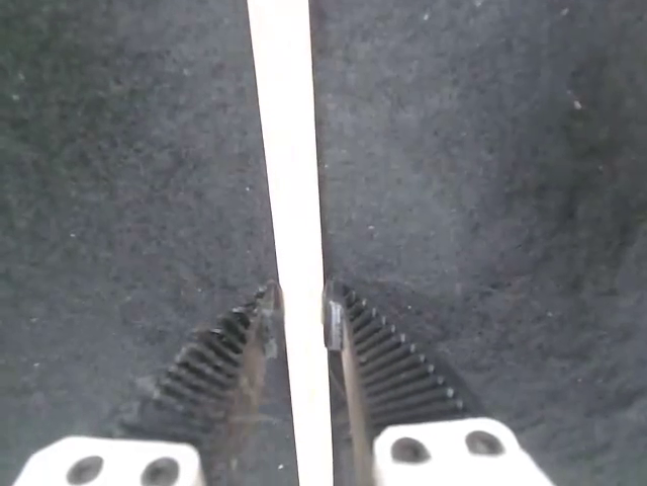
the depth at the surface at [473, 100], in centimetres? 10.8 cm
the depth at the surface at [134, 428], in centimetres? 8.0 cm
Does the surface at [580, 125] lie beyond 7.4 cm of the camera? Yes
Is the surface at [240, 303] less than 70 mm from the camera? No
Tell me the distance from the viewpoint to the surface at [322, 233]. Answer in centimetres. 11.9 cm
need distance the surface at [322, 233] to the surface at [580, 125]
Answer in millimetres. 68 mm
